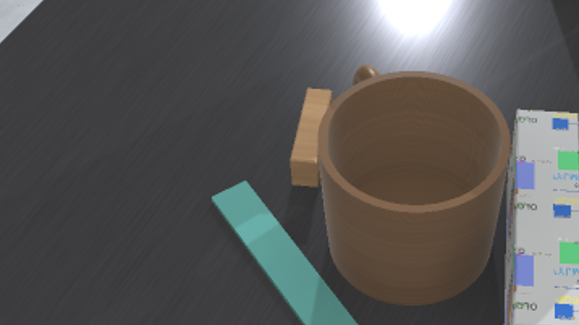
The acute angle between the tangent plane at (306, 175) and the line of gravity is 0°.
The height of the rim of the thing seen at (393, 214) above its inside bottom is 68 millimetres.
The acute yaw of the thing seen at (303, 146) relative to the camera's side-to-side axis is 80°.
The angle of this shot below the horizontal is 48°.
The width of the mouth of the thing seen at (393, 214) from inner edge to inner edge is 78 millimetres.
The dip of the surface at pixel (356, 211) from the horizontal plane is 89°.
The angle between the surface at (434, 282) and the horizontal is 87°.
